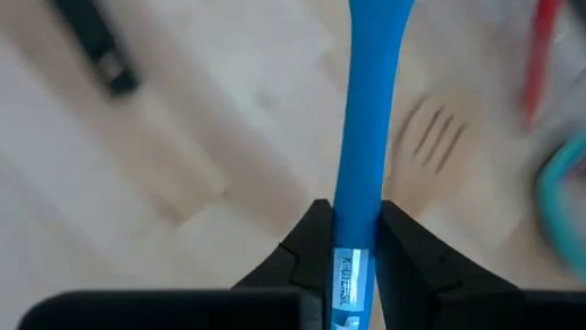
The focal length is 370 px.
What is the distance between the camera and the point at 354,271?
0.300ft

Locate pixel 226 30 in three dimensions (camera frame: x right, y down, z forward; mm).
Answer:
(-47, -95, 261)

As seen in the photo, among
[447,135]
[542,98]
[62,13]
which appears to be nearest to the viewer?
[62,13]

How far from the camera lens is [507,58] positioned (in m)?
0.31

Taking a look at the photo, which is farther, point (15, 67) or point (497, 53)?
point (497, 53)

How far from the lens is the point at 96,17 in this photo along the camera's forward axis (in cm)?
22.7

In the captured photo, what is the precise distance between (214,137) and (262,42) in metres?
0.08

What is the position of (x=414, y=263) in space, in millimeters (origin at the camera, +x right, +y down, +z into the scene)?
(22, 18, 67)

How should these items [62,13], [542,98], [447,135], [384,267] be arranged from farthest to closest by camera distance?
[542,98] → [447,135] → [62,13] → [384,267]

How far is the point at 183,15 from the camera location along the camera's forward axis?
25.5cm

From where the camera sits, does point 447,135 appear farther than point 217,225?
Yes

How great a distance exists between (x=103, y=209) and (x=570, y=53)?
415 mm

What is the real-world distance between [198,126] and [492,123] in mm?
240

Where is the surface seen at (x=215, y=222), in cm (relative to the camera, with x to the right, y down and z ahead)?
(-5.1, 3.8, 25.1)

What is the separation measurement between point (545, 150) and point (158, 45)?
1.079 ft

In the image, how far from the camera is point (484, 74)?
12.06 inches

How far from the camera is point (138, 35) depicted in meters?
0.25

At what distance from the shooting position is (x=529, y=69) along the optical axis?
315mm

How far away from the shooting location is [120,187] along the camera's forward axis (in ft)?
0.79

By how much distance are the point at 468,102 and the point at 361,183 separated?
0.26 meters

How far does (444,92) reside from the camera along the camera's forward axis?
11.66 inches

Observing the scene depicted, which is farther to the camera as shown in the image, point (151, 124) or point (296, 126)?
point (296, 126)

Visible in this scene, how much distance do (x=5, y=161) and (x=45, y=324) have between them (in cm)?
23.9
